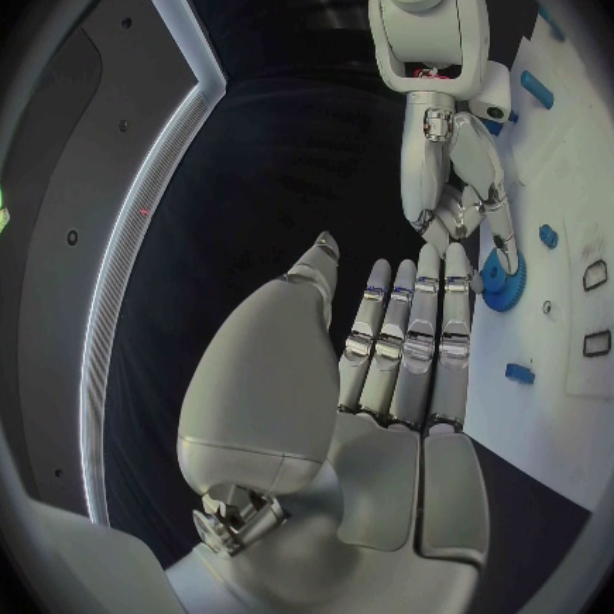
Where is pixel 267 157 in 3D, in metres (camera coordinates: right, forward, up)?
(-0.188, 0.764, 0.546)

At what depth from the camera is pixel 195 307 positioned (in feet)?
2.269

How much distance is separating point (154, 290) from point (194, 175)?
546mm

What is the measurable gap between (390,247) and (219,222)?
68.5cm

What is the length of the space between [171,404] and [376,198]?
1.013 m

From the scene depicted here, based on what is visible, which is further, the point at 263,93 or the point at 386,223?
the point at 263,93

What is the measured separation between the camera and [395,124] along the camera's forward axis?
646 millimetres

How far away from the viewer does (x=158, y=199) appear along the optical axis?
3.047 feet

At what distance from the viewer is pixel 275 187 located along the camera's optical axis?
2.344 ft

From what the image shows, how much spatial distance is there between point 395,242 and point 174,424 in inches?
38.90

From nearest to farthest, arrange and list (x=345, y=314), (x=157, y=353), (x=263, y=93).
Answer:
(x=345, y=314)
(x=157, y=353)
(x=263, y=93)

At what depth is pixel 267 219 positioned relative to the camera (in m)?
0.691

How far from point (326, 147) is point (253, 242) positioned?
44.8 cm

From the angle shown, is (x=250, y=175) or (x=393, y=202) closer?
(x=393, y=202)

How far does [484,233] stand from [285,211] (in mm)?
622

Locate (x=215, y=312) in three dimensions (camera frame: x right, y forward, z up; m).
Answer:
(-0.339, 0.664, -0.018)

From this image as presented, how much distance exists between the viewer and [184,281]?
73.2 cm

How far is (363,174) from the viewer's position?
634 millimetres

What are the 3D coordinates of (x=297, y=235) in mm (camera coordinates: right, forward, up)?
(-36, 646, 200)

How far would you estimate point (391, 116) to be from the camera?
66.1 centimetres

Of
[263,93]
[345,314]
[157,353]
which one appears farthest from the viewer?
[263,93]

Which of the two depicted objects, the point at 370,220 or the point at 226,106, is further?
the point at 226,106

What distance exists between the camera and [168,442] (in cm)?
60.7
